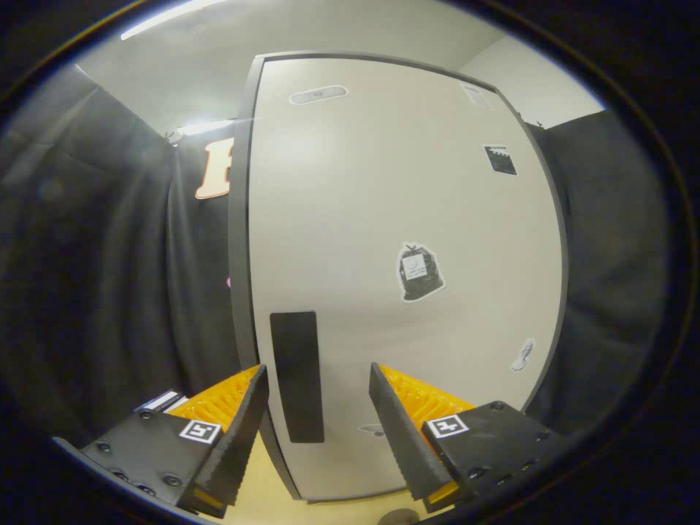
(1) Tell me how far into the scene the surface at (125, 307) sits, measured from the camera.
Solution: 46.2 cm or so.
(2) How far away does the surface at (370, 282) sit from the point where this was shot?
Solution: Close to 17.6 cm.
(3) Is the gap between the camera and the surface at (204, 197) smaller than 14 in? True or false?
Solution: false
